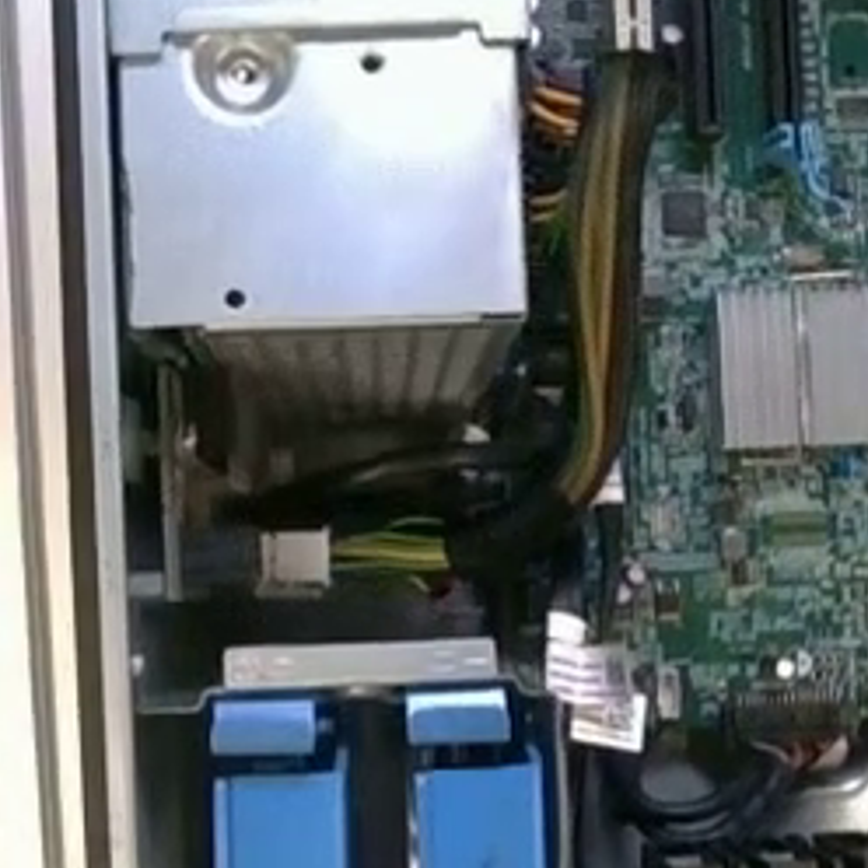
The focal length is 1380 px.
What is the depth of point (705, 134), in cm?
35.6
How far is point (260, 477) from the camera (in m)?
0.30
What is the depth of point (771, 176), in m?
0.36
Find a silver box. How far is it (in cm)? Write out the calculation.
Position in the image: (313, 64)
Endpoints: (117, 68), (516, 54)
Size in pixels = √((516 − 117)² + (68 − 54)²) = 399 px
Real size ≈ 6.2 cm
Distance from the camera = focal length × real size ÷ size in pixels = 1380 × 6.2 ÷ 399 = 21.4 cm
